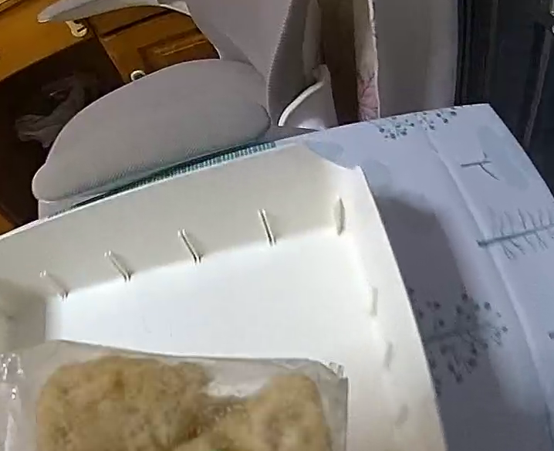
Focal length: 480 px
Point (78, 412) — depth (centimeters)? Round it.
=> Roughly 9 cm.
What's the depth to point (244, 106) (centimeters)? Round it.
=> Roughly 46 cm.
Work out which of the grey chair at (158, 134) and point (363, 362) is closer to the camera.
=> Point (363, 362).
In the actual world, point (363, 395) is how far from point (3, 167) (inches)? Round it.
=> Roughly 52 in.
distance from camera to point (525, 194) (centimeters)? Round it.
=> Roughly 36 cm.
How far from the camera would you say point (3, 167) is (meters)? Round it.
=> Roughly 1.24 m.
